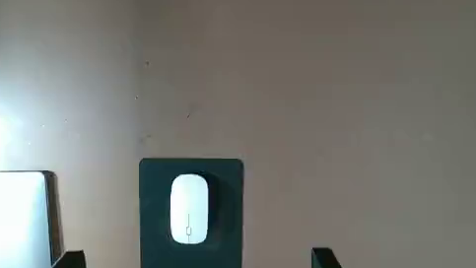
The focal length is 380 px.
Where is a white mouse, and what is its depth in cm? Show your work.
Location: (189, 188)
Edge pixels: (189, 174), (189, 243)
Size in pixels = 243 - 174 = 69 px
True size ≈ 10.7 cm
Depth = focal length × true size / size in pixels = 380 × 10.7 / 69 = 58.9 cm
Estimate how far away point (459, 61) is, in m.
0.575
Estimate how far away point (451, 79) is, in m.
0.578
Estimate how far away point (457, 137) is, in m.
0.588
